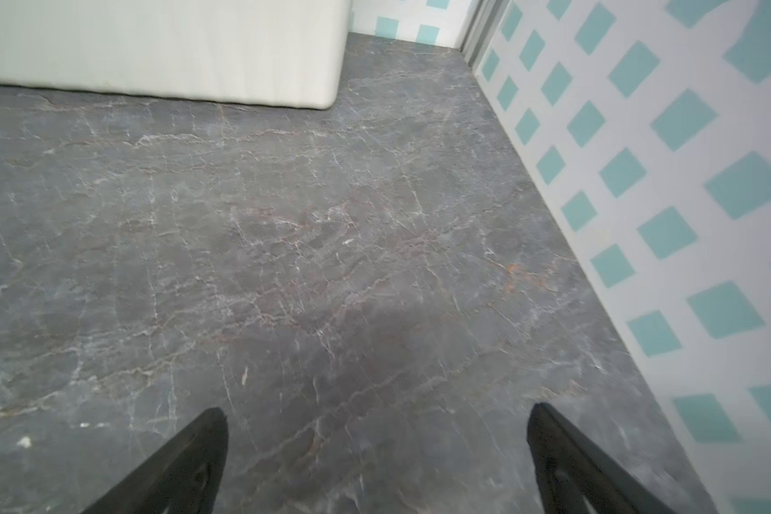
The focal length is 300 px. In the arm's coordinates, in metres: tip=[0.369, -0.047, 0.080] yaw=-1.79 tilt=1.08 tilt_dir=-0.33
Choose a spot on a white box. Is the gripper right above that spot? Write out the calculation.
White box: pixel (136, 47)
Where the gripper would land: (346, 449)
Offset right in the image ≈ -0.159 m
Offset up in the image ≈ 0.204 m
Image right, in the arm's axes = (cos(yaw), sin(yaw)) = (cos(-1.79), sin(-1.79)) = (-0.217, -0.976)
Image up, in the arm's axes = (-sin(yaw), cos(yaw)) = (0.976, -0.217)
Move = offset right * image right + offset up * image up = -0.159 * (-0.217, -0.976) + 0.204 * (0.976, -0.217) = (0.234, 0.111) m
New position = tip + move = (0.369, -0.047) + (0.234, 0.111) = (0.603, 0.064) m
Length of the move = sqrt(0.234^2 + 0.111^2) = 0.259 m
Lined up (within 0.02 m)? 0.259 >= 0.02, so no
